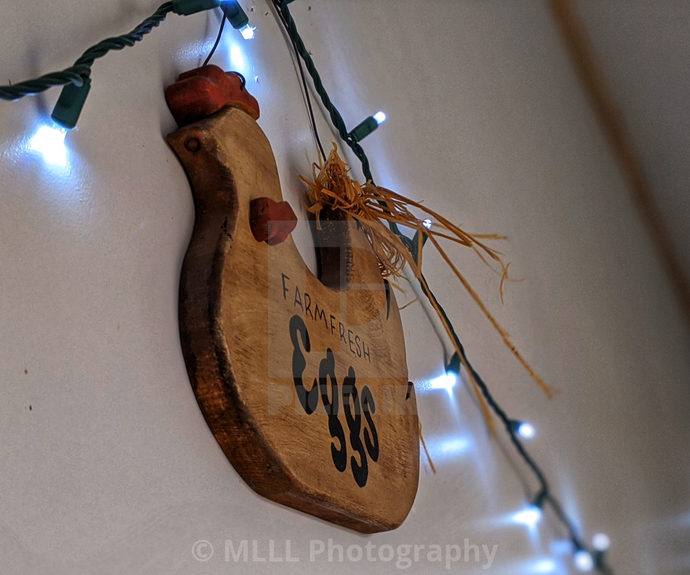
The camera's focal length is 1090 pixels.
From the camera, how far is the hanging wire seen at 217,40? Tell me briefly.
53.3 cm, roughly.

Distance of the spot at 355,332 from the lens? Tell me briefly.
58.7 cm, roughly.

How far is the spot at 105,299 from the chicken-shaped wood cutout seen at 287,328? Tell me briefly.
Approximately 10.0 cm.

